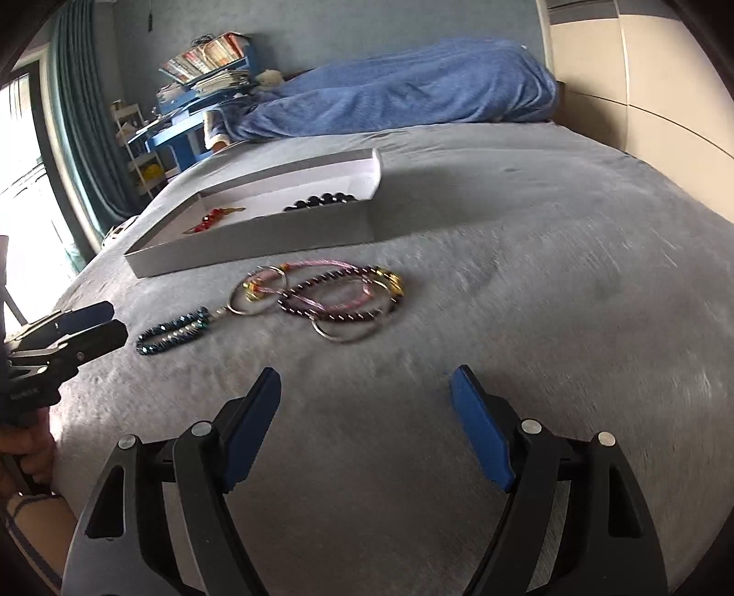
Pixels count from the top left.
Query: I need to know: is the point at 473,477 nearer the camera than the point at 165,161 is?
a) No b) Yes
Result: b)
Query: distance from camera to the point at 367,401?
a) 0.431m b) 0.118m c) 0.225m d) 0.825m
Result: b)
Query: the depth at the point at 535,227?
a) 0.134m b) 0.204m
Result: b)
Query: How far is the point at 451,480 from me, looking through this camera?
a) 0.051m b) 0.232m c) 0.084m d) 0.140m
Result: c)
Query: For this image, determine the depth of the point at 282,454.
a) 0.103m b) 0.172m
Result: a)
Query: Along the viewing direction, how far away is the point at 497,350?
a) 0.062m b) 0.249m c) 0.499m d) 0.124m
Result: d)
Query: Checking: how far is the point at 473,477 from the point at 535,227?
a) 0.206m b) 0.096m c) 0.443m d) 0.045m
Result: a)
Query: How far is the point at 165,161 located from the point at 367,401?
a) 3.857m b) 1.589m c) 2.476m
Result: c)
